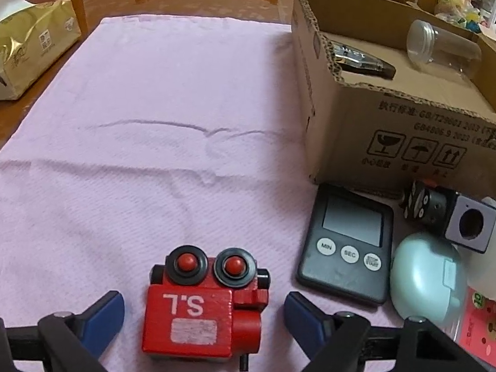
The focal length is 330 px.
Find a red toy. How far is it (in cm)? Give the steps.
Pixel: (205, 306)
Opposite edges: (147, 293), (260, 313)
Span in pixels = √((260 − 147)² + (313 − 293)²) = 115 px
Physical span ≈ 4.7 cm
Depth = focal length × physical span / span in pixels = 330 × 4.7 / 115 = 13.5 cm
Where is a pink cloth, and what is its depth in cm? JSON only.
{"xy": [165, 137], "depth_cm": 22.8}
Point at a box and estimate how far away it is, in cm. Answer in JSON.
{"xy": [485, 137], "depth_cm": 14.2}
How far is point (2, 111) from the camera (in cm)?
26.1
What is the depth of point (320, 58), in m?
0.173
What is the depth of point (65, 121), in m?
0.242
